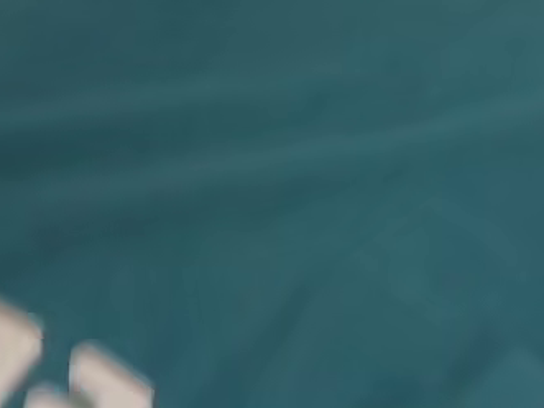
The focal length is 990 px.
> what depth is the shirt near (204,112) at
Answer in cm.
38.0 cm
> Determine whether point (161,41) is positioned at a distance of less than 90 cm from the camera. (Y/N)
Y
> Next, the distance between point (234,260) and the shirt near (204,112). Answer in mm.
67 mm
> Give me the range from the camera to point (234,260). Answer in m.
0.343 m
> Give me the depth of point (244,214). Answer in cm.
35.4 cm
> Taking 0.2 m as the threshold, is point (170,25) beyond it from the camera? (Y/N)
Y
